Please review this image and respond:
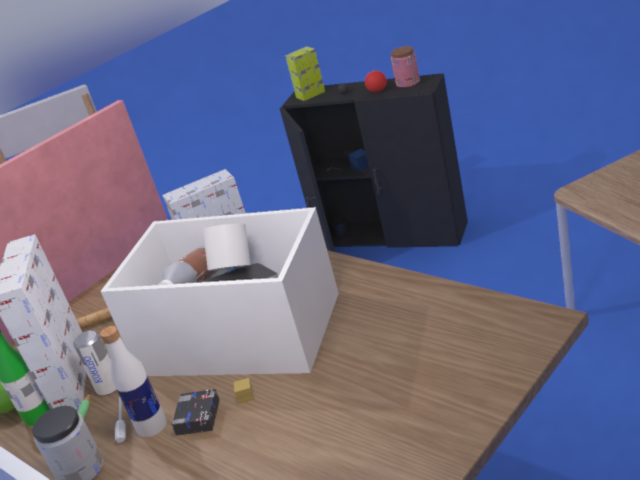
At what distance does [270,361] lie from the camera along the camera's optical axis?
5.185 ft

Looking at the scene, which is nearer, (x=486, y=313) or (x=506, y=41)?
(x=486, y=313)

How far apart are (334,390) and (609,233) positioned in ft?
5.938

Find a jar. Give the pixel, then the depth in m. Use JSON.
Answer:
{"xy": [67, 444], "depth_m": 1.402}

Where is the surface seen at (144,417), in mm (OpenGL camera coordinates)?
(-325, -329, -1500)

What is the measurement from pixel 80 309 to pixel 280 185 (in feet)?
6.740

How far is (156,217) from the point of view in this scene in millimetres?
2350

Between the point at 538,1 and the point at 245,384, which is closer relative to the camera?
the point at 245,384

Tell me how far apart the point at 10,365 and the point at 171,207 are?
1.634 feet

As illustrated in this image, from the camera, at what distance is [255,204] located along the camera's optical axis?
3838mm

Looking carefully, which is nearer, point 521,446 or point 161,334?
point 161,334

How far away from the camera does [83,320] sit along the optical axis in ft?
6.204

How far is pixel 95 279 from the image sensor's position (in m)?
2.228

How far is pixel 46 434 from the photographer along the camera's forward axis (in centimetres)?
139.7

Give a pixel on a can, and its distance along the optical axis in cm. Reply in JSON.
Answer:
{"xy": [95, 361], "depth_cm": 161.6}

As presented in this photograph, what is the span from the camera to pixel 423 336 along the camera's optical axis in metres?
1.587

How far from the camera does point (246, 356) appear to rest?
5.210 feet

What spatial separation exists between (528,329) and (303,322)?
0.427 meters

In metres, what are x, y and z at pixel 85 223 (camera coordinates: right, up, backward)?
(-0.629, 0.044, -2.173)
